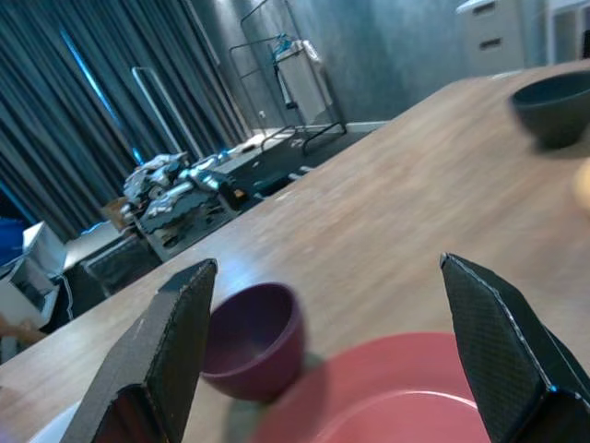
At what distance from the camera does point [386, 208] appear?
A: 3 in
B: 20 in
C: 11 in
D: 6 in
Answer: B
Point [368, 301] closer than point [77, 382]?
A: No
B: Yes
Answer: B
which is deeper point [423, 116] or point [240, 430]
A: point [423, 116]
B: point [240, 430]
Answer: A
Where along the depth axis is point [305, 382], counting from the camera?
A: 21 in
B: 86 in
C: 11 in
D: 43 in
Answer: C
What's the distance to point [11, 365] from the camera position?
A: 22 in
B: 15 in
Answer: A
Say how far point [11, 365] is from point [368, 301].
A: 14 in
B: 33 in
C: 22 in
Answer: C
